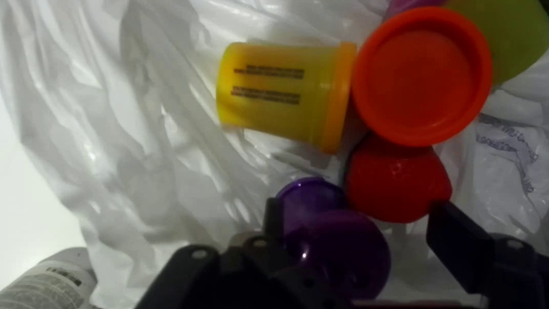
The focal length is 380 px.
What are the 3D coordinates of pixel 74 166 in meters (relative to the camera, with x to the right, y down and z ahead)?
(-0.073, 0.004, 0.141)

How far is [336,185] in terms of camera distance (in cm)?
19.6

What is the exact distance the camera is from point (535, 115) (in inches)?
7.37

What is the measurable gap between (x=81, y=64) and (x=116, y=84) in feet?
0.04

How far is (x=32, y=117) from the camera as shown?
138 millimetres

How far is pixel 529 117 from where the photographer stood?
18.7 cm

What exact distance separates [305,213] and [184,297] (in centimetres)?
7.5

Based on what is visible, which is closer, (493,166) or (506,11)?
(506,11)

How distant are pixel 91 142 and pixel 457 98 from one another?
0.14 m

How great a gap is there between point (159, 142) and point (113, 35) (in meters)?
0.04

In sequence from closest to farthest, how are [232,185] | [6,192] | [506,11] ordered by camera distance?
[506,11] → [232,185] → [6,192]

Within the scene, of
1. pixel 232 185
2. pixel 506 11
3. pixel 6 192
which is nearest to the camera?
pixel 506 11

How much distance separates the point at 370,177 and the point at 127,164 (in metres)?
0.10

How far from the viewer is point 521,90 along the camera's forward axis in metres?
0.18

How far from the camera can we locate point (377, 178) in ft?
0.54

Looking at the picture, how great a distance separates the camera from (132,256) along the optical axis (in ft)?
0.48

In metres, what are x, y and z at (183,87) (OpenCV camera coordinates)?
(-0.043, -0.032, 0.181)

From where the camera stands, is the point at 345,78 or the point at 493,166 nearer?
the point at 345,78

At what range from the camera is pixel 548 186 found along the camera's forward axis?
0.20 metres

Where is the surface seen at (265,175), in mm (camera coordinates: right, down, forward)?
(-4, 11, 198)

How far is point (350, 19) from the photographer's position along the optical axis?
18.4 cm

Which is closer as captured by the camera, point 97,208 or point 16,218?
point 97,208

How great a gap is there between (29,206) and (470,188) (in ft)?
0.80
